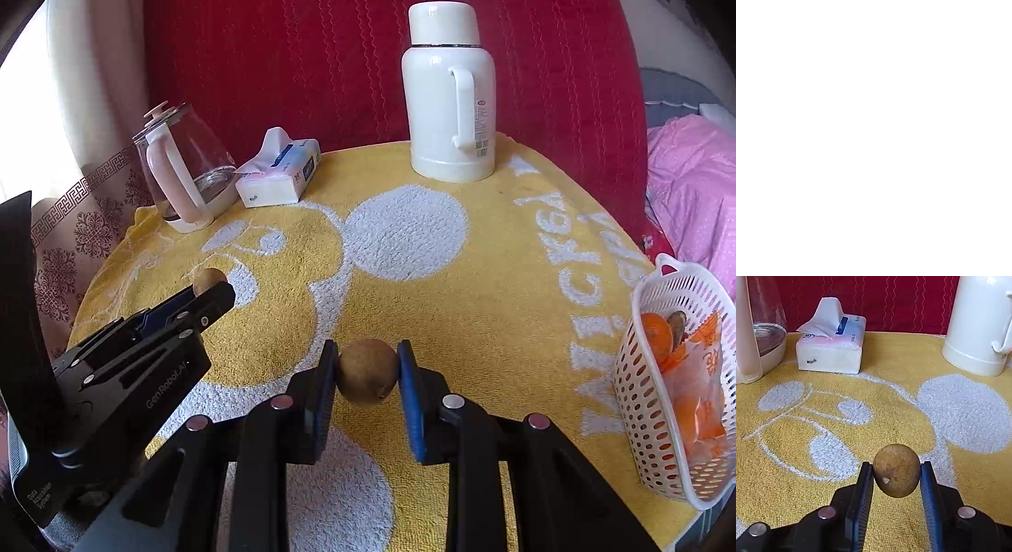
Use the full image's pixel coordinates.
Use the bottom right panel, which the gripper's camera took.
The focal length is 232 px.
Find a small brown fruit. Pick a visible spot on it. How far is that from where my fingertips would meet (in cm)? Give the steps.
Where the fingertips would meet: pixel (895, 469), depth: about 13.1 cm
Small brown fruit: pixel (897, 468), depth: about 10.9 cm
Forward = object depth - fingertip depth = 10.9 - 13.1 = -2.2 cm
Right of the fingertips: about 0.1 cm
Down from the fingertips: about -0.6 cm
Straight-line distance = sqrt(forward^2 + right^2 + down^2) = sqrt((-2.2)^2 + 0.1^2 + (-0.6)^2) = 2.3 cm
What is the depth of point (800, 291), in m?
0.612
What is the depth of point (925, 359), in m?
0.391
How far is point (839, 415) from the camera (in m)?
0.239
